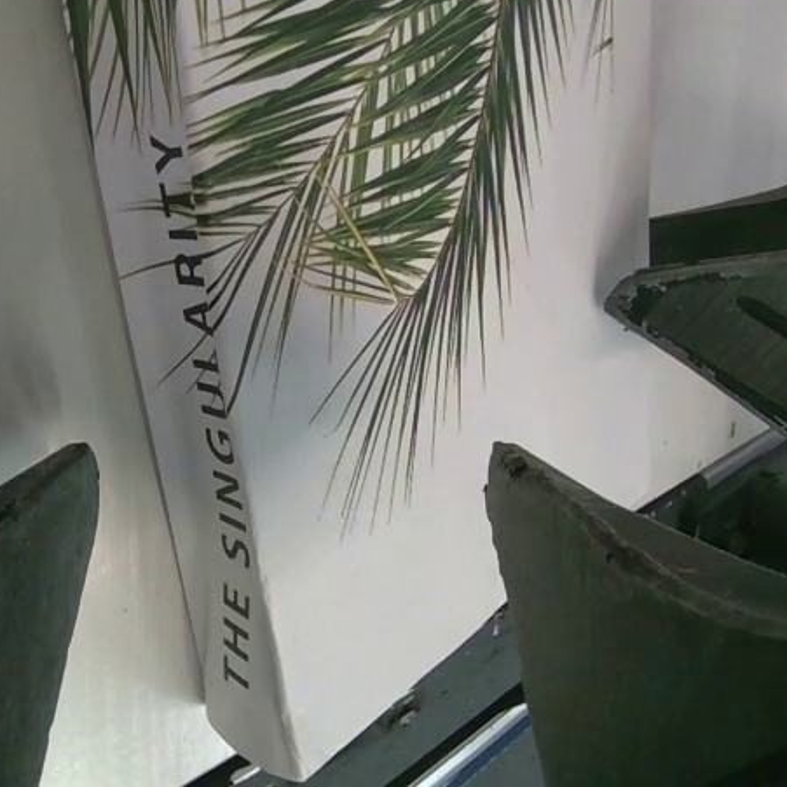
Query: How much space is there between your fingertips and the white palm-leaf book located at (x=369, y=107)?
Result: roughly 0.073 m
